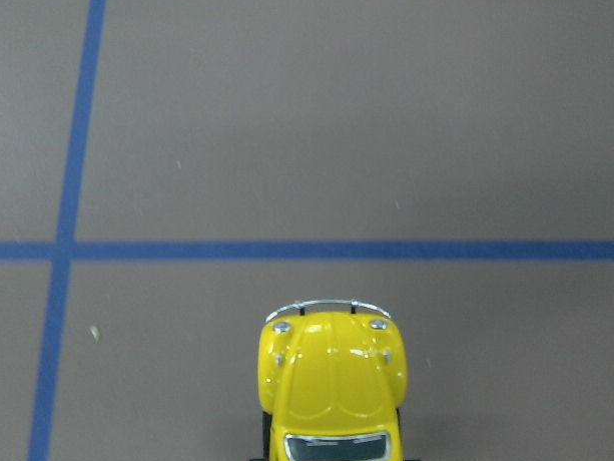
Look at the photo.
The distance between the camera and pixel (557, 269) comes out to 0.231m.
Looking through the camera, pixel (300, 206) is about 0.243m away.
Pixel (557, 269) lies at a distance from pixel (300, 206) of about 0.131m.
Pixel (488, 128) lies at roughly 0.253m from the camera.
In this image, the depth of pixel (478, 280) is roughly 0.231m.
Seen from the camera, pixel (444, 345) lies at a depth of 0.223m.
